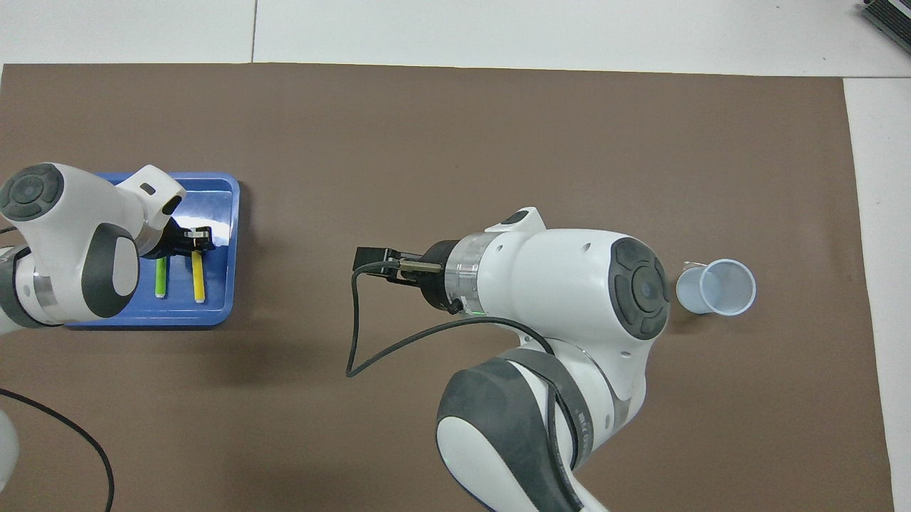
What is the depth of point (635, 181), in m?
0.906
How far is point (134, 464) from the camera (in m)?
0.817
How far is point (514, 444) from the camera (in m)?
0.314
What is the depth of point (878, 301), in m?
0.885
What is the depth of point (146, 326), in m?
0.846
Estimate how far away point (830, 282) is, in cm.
88.6
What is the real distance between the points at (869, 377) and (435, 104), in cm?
91.7
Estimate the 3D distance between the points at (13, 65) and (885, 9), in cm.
165.8
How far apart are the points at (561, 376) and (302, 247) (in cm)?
64.9
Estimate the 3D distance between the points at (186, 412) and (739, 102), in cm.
115.1
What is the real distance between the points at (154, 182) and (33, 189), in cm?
16.2
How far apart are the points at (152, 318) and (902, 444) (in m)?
1.313
